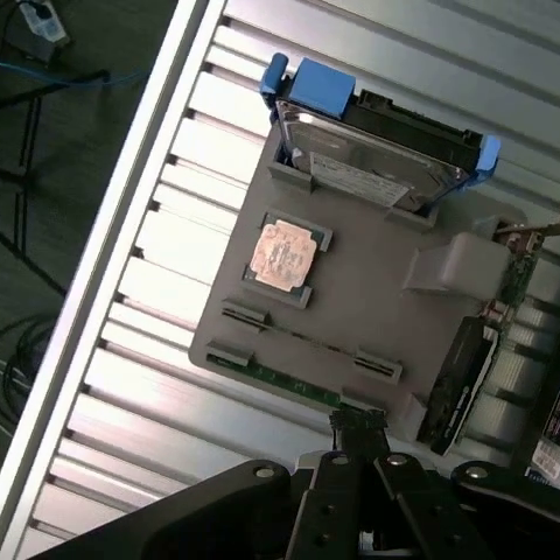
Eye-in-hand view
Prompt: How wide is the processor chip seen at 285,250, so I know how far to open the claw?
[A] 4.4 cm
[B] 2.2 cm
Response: [A] 4.4 cm

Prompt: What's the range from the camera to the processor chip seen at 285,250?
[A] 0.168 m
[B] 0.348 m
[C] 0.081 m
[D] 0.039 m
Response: [B] 0.348 m

